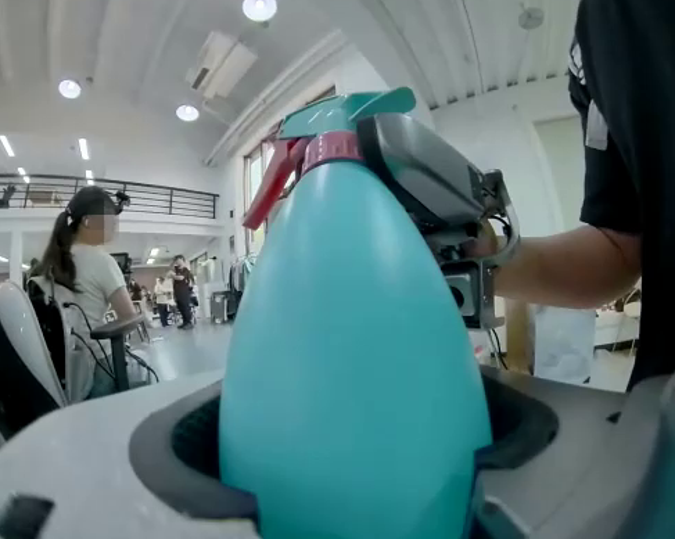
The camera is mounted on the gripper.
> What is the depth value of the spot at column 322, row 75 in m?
Around 3.07 m.
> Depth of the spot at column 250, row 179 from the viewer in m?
The depth is 5.23 m.
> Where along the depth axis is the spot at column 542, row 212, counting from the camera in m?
Looks like 1.52 m.
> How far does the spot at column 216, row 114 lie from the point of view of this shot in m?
Maybe 4.00 m.
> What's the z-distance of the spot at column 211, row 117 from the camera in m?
About 4.18 m from the camera.
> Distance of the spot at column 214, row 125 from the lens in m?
Roughly 4.52 m.
